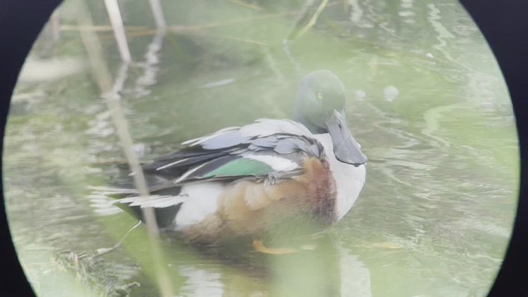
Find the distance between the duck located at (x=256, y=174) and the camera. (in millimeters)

I'd estimate 1155 mm.

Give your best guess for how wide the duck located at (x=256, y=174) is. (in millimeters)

About 154 mm.

